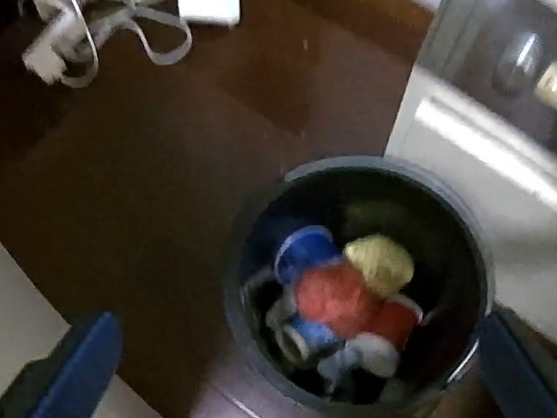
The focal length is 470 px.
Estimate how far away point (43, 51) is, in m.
0.768
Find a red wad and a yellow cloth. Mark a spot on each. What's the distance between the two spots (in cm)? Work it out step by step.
Red wad: at (335, 298), depth: about 49.6 cm
Yellow cloth: at (381, 263), depth: about 53.9 cm
Offset in the image plane: about 6.5 cm
Depth offset = 53.9 - 49.6 = 4.3 cm
Distance = sqrt(offset in the image plane^2 + depth offset^2) = sqrt(6.5^2 + 4.3^2) = 7.8 cm
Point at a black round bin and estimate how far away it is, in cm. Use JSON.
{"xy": [247, 260], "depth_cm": 44.2}
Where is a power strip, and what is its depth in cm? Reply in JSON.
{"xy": [54, 52], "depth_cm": 77.2}
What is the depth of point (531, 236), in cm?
42.9
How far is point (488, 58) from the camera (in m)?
0.345
